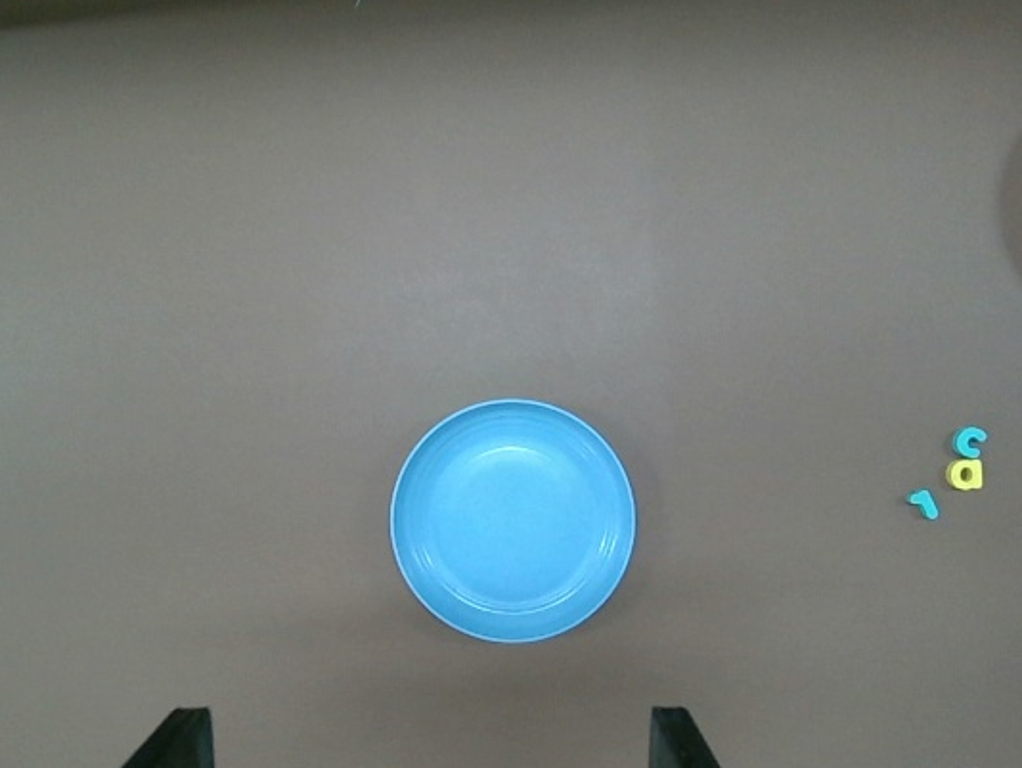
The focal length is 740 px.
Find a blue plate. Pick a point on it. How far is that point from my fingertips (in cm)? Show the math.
Where the fingertips would meet: at (434, 723), depth ≈ 16.4 cm
Blue plate: at (510, 510), depth ≈ 61.4 cm
Forward = object depth - fingertip depth = 61.4 - 16.4 = 45.0 cm
Right of the fingertips ≈ 3.5 cm
Down from the fingertips ≈ -0.7 cm
Distance = √(forward² + right² + down²) = √(45.0² + 3.5² + (-0.7)²) = 45.1 cm
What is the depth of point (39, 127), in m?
0.625
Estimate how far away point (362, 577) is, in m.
0.627
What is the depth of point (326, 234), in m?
0.619
